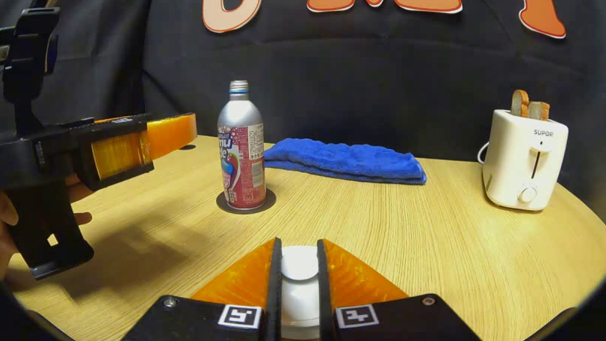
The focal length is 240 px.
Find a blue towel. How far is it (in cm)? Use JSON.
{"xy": [362, 163], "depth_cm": 46.8}
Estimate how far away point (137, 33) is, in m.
0.783
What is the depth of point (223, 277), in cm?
9.6
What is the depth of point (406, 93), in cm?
48.9
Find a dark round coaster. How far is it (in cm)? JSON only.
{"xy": [269, 203], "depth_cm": 36.8}
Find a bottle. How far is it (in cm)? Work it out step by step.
Location: (239, 118)
Endpoints: (219, 145), (263, 144)
Apparent size = √((263 − 219)² + (145 − 144)²) = 44 px
Physical size ≈ 6.1 cm
Distance = focal length × physical size / apparent size = 240 × 6.1 / 44 = 33.3 cm
